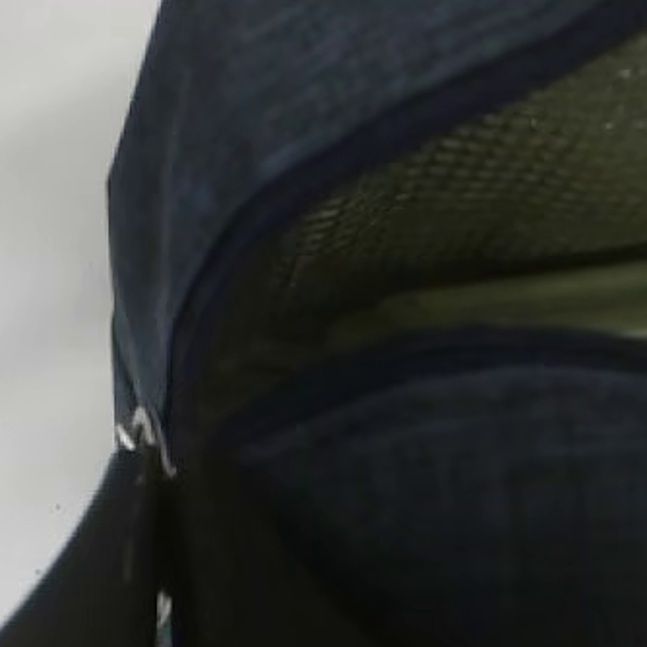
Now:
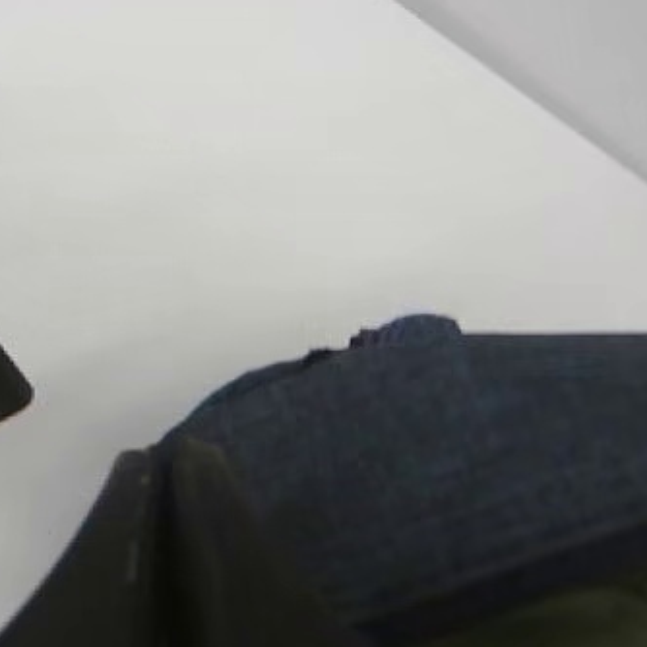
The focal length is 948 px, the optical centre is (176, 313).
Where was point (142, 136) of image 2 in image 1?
out of view
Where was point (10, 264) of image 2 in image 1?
out of view
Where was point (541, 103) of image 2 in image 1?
out of view
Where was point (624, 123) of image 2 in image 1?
out of view
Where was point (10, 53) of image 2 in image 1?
out of view
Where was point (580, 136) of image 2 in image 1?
out of view
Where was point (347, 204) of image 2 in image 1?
out of view
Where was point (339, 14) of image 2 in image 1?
out of view
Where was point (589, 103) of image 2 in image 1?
out of view
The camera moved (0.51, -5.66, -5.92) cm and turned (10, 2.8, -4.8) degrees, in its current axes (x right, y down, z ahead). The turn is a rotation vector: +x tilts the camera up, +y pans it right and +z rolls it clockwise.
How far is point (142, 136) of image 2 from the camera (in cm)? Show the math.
Match in image 1: out of view, so can't triangulate
Estimated depth ≈ 56.0 cm
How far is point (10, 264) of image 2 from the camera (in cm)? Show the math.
Match in image 1: out of view, so can't triangulate
Estimated depth ≈ 48.0 cm
